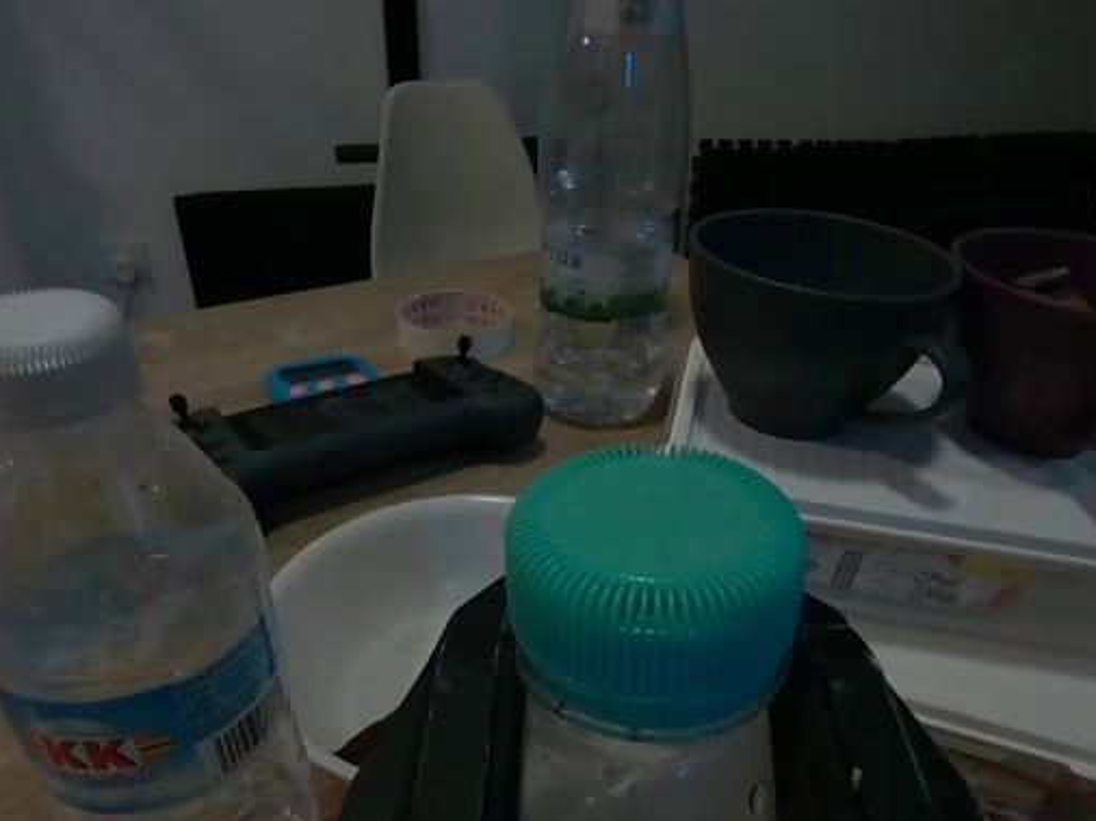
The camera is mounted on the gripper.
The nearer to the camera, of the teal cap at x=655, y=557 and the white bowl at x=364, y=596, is the teal cap.
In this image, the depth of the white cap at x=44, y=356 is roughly 15 centimeters.
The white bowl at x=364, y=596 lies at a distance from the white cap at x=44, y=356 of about 22 centimeters.
